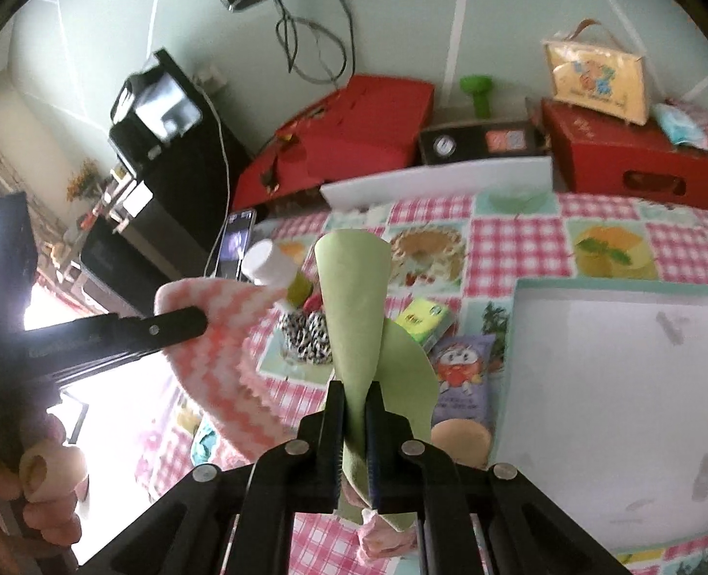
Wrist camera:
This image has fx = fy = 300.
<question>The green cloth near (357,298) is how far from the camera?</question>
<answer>13.5 centimetres.</answer>
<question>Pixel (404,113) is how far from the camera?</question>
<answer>47.0 centimetres.</answer>
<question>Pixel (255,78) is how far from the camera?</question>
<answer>66.3 centimetres.</answer>
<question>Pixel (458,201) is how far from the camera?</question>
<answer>39.6 centimetres.</answer>
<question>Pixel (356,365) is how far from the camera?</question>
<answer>11.2 centimetres.</answer>
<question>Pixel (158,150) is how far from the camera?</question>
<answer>60.2 centimetres.</answer>
